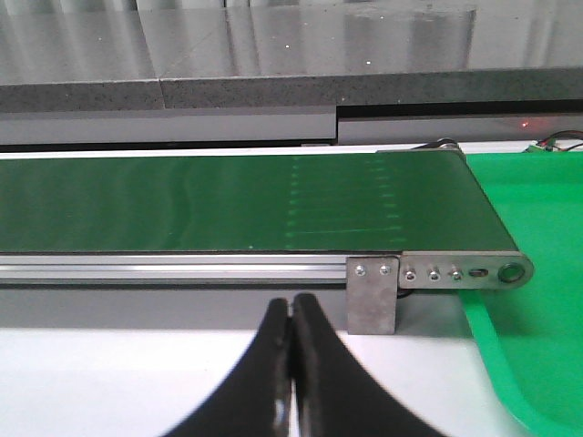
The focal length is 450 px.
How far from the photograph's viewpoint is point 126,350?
1.045 feet

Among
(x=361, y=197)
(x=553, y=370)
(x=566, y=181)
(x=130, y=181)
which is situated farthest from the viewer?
(x=566, y=181)

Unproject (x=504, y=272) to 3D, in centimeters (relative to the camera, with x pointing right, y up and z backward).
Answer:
(13.4, -4.0, -28.2)

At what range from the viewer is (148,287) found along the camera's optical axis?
368 millimetres

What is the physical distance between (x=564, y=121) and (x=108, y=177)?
21.17 inches

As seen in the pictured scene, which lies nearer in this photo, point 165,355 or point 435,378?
point 435,378

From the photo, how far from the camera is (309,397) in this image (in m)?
0.073

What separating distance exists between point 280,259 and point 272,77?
0.316 metres

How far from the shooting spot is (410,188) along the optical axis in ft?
1.161

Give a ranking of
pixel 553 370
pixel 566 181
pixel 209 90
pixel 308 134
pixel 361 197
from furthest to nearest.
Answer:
1. pixel 308 134
2. pixel 209 90
3. pixel 566 181
4. pixel 361 197
5. pixel 553 370

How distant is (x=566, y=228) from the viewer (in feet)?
1.342

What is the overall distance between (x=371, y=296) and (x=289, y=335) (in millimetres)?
219

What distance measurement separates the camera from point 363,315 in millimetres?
311

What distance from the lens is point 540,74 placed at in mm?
520

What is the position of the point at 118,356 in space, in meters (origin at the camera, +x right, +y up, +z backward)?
(-0.118, -0.103, -0.314)

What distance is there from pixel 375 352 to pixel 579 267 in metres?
0.190

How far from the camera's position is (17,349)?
0.324m

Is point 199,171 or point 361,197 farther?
point 199,171

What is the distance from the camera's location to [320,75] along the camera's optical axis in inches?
21.37

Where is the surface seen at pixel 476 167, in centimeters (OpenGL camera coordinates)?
(19.9, 4.3, -47.6)

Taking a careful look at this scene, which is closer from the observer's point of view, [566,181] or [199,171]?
[199,171]

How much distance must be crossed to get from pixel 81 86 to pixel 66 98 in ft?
0.094

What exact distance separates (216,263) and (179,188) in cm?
9.9
